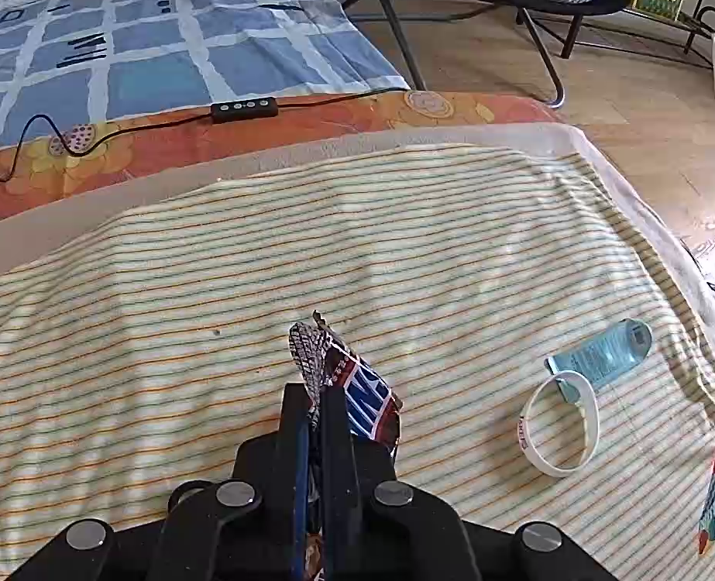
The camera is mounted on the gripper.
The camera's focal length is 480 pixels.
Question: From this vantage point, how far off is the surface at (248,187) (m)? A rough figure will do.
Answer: 0.35 metres

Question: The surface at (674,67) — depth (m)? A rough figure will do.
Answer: 1.79 metres

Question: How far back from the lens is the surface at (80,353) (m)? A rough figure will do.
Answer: 0.26 metres

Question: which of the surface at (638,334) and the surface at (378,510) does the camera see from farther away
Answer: the surface at (638,334)

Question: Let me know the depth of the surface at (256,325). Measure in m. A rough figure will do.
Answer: 0.29 metres

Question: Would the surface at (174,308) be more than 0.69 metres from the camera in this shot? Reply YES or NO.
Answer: NO

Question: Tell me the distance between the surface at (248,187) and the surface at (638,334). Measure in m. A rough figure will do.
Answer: 0.32 metres

